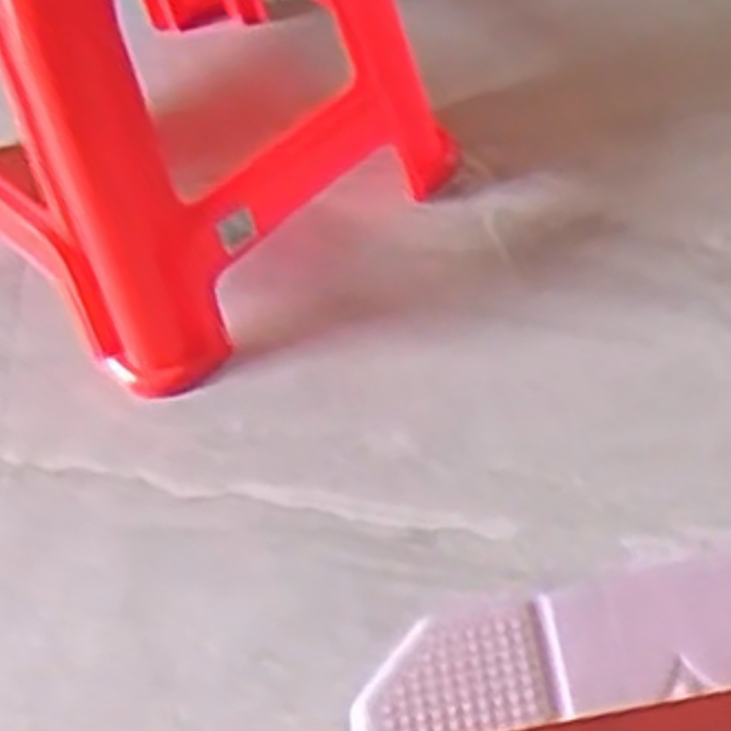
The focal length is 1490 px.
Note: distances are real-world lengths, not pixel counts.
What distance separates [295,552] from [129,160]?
1.103ft

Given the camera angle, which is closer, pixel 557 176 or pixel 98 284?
pixel 98 284

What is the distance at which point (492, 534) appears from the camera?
1193mm

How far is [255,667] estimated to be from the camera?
1.16m

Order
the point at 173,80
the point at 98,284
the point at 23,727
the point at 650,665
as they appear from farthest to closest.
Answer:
the point at 173,80, the point at 98,284, the point at 23,727, the point at 650,665

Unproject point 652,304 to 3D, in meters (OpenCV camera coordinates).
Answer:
(0.255, -0.054, 1.305)

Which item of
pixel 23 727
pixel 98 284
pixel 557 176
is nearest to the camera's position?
pixel 23 727

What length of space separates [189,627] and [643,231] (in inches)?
21.24

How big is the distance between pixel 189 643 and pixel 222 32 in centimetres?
71.5

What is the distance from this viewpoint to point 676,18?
1515 mm

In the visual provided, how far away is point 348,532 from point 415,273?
0.27 metres

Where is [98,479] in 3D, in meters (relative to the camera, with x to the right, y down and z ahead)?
(-0.218, 0.094, 1.255)

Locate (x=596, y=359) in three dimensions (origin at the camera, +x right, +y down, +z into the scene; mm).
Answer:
(200, -5, 1275)

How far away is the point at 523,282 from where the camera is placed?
1.34m

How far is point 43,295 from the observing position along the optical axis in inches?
54.49

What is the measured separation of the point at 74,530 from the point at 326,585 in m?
0.21

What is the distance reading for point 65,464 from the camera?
1.27m

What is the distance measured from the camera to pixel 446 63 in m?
1.51

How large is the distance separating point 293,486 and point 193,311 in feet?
0.59

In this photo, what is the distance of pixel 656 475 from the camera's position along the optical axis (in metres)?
1.20

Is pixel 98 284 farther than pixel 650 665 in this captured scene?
Yes

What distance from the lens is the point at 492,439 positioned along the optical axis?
4.070ft
